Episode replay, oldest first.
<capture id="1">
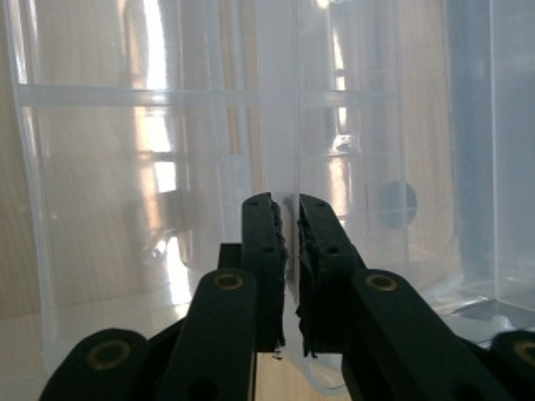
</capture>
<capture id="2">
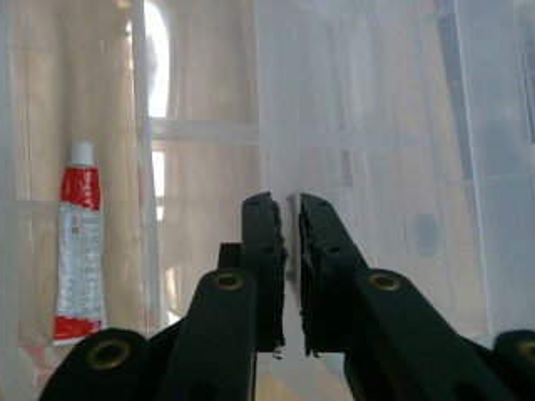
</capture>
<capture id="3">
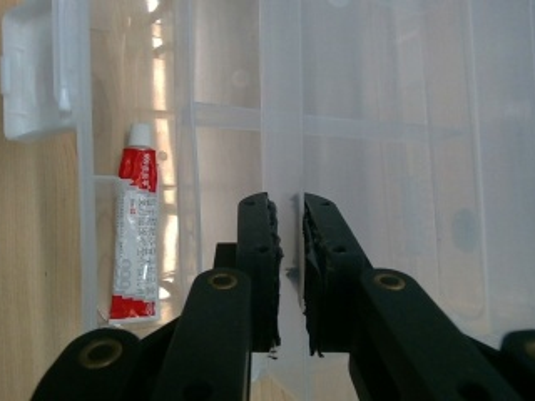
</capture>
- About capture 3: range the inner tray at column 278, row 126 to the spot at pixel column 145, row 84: 0.174 meters.
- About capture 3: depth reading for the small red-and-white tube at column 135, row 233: 0.237 meters.
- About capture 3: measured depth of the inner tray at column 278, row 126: 0.131 meters.
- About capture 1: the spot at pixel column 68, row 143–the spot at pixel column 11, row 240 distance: 0.074 meters.
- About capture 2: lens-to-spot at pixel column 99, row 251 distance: 0.243 meters.
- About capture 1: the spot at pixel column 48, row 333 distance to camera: 0.244 meters.
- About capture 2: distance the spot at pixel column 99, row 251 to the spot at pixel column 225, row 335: 0.215 meters.
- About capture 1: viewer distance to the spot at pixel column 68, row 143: 0.243 meters.
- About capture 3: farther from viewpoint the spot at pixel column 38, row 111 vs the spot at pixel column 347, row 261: The spot at pixel column 38, row 111.
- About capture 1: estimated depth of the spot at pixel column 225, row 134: 0.287 meters.
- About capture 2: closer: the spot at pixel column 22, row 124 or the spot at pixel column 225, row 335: The spot at pixel column 225, row 335.
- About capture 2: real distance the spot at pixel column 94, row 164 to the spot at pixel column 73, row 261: 0.071 meters.
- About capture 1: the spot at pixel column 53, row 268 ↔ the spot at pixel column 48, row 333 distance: 0.046 meters.
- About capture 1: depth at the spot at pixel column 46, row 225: 0.240 meters.
